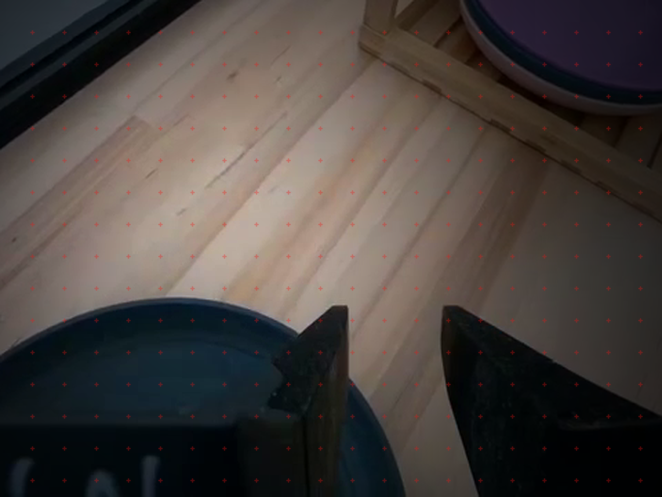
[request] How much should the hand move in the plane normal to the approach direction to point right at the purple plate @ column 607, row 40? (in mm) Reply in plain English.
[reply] 161 millimeters to the right and 90 millimeters up, then it's aligned.
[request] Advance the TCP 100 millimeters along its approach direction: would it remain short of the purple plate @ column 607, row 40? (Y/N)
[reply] Y
